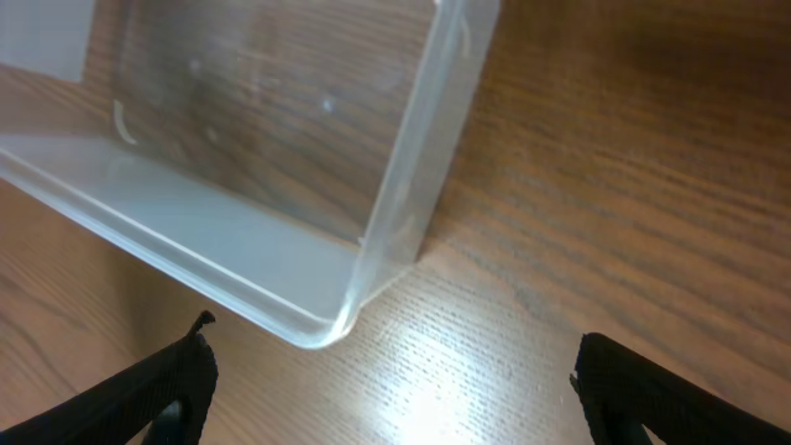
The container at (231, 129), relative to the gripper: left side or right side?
Left, no doubt.
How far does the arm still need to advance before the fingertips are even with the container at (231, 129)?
About 8.4 in.
